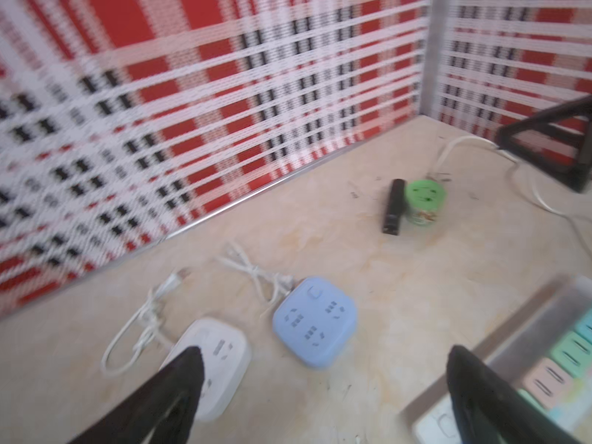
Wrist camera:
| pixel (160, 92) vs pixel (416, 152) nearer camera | Pixel (160, 92). |
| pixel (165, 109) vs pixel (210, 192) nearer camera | Pixel (165, 109). |
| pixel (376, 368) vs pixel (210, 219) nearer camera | Pixel (376, 368). |
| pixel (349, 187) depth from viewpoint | 55.4 cm. |
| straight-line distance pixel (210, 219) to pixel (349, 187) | 31.5 cm. |
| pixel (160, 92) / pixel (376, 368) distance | 53.7 cm. |
